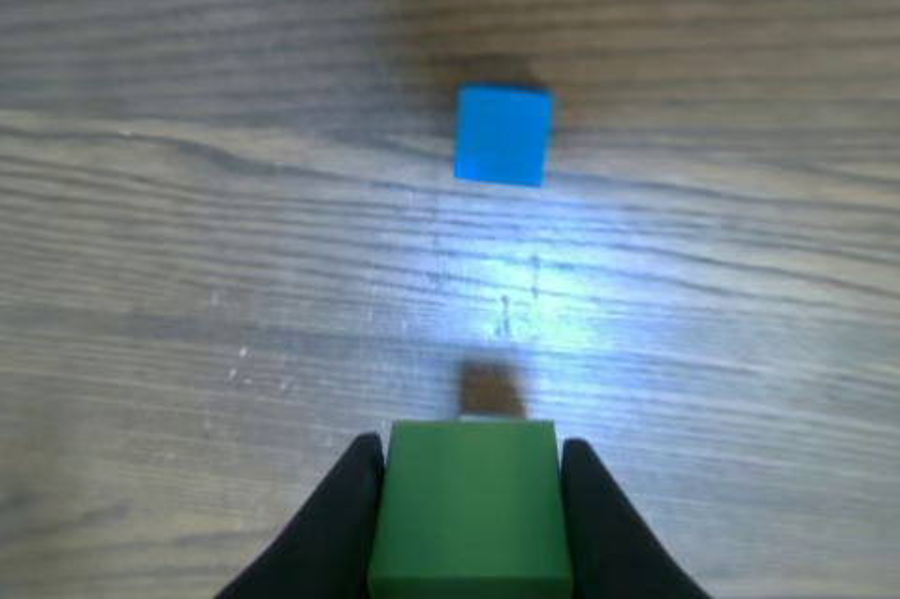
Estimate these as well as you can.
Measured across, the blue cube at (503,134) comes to 2.7 cm.
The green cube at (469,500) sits 7.8 cm from the camera.
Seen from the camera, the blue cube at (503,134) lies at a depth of 17.7 cm.
